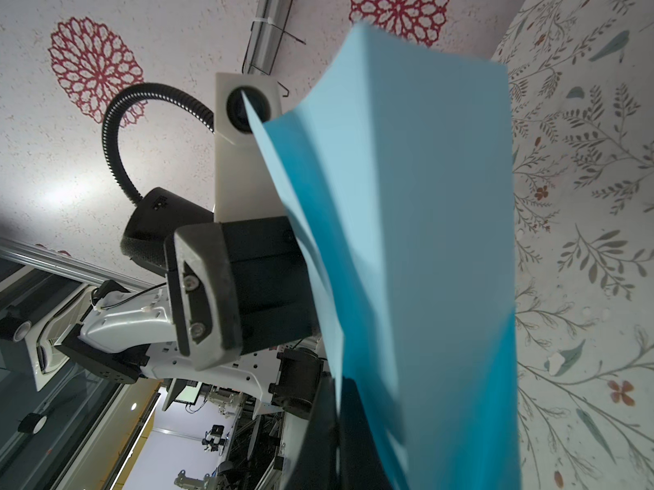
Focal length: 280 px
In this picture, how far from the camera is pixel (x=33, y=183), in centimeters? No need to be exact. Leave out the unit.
65

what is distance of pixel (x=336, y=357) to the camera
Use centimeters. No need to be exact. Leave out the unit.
10

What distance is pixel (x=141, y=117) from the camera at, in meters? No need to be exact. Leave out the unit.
0.57

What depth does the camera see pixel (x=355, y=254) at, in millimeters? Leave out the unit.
74

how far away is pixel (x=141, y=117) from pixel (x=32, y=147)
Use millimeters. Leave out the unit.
255

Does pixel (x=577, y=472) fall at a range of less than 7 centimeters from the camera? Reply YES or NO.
NO

